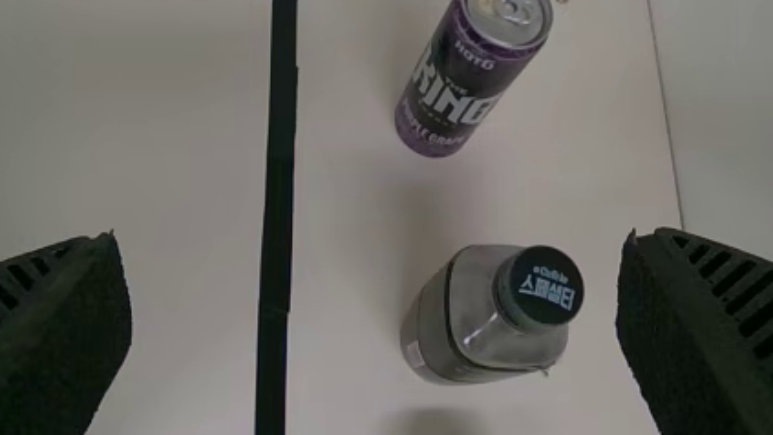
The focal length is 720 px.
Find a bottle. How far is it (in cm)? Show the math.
Location: (494, 311)
Endpoints: (492, 245), (492, 379)
Size in pixels = 379 − 245 = 134 px
Physical size ≈ 6.9 cm
Distance = focal length × physical size / size in pixels = 720 × 6.9 / 134 = 37.1 cm
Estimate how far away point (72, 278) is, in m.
0.094
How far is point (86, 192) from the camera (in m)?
0.450
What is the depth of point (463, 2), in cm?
39.4
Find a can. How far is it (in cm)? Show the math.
Location: (494, 24)
Endpoints: (429, 40), (508, 83)
Size in pixels = √((508 − 429)² + (83 − 40)²) = 90 px
Physical size ≈ 5.3 cm
Distance = focal length × physical size / size in pixels = 720 × 5.3 / 90 = 42.4 cm
